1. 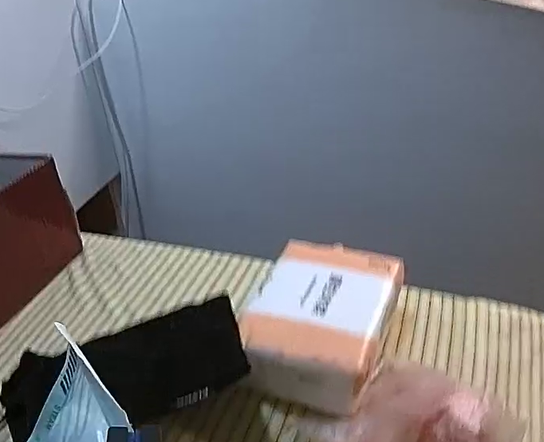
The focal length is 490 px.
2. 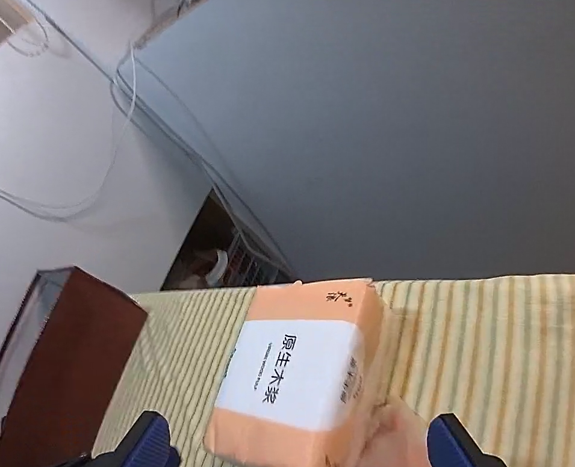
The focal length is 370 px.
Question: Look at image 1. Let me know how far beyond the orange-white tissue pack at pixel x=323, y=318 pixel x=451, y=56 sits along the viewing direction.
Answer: 0.290 m

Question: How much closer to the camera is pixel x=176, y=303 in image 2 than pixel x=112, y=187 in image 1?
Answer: 0.449 m

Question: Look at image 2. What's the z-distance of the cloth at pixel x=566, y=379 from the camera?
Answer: 0.136 m

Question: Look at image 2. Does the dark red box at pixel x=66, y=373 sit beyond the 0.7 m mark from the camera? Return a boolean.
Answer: False

